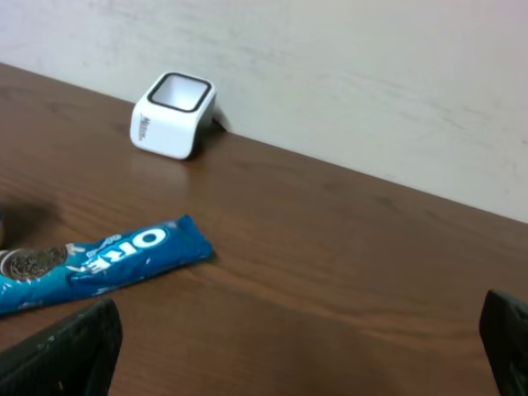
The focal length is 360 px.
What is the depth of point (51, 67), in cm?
62.8
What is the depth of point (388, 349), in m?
0.309
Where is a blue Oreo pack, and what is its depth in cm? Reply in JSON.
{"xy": [1, 282], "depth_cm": 24.2}
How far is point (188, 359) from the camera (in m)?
0.257
